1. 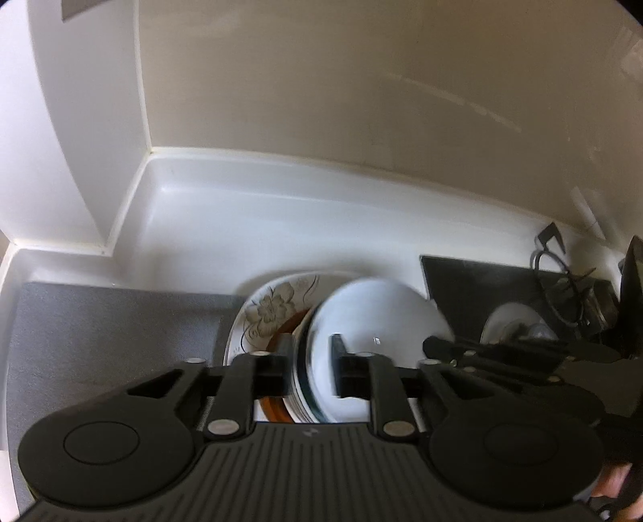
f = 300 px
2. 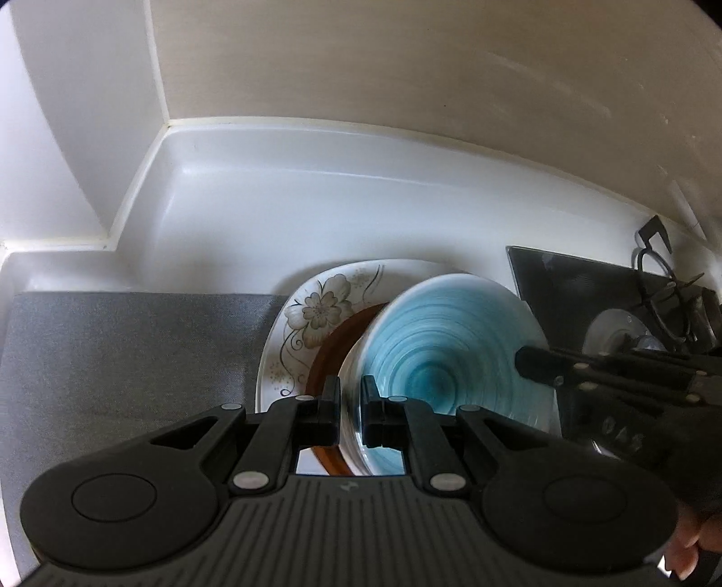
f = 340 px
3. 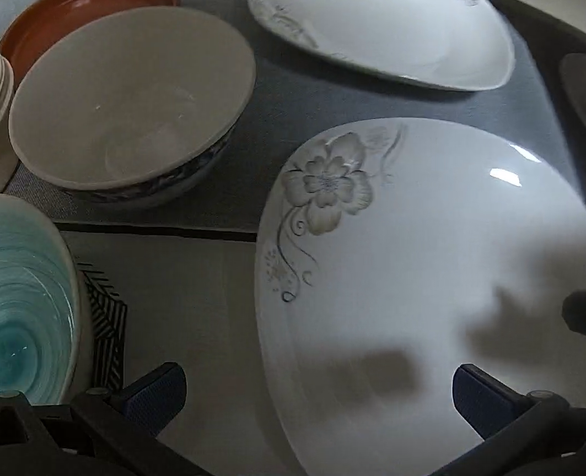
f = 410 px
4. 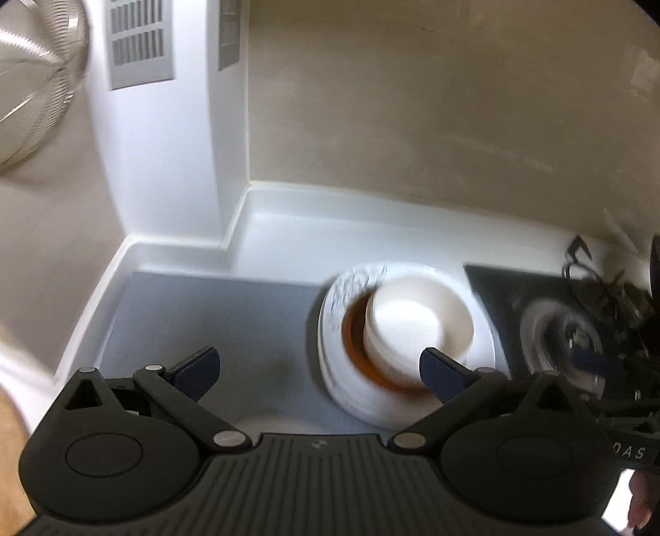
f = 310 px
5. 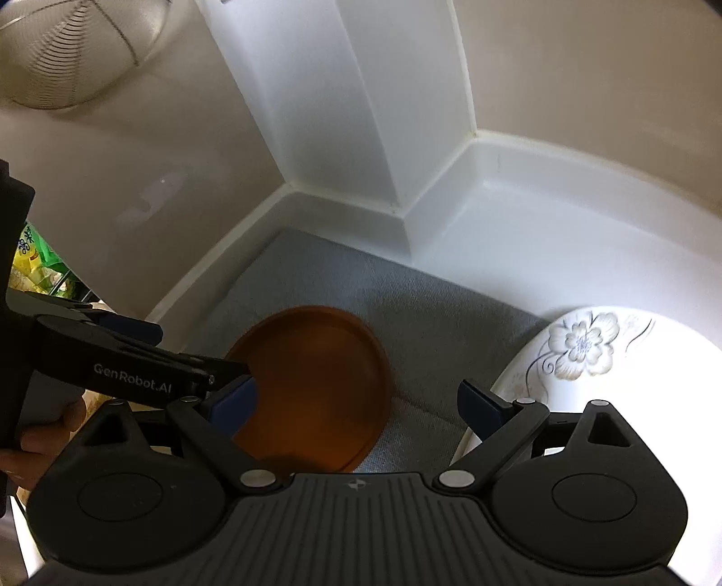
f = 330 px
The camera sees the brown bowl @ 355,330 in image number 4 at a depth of 33 cm.
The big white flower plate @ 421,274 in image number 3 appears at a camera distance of 16 cm.
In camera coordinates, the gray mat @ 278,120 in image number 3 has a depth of 19 cm.
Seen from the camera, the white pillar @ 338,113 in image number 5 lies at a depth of 23 cm.
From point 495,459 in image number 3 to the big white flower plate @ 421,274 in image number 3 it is 11 cm.
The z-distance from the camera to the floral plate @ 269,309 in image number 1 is 27 cm.
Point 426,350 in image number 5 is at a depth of 24 cm.
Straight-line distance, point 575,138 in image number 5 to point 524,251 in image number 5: 13 cm.
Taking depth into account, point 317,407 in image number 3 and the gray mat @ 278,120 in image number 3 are 13 cm apart.
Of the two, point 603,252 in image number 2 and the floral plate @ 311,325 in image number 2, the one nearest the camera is the floral plate @ 311,325 in image number 2.
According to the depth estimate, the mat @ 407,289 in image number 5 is 28 cm from the camera.
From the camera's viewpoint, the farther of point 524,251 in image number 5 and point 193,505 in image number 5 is point 524,251 in image number 5.
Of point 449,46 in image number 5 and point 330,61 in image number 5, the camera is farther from point 449,46 in image number 5.
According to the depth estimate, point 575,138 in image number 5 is 24 cm from the camera.
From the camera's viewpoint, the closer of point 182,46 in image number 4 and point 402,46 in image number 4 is point 182,46 in image number 4.
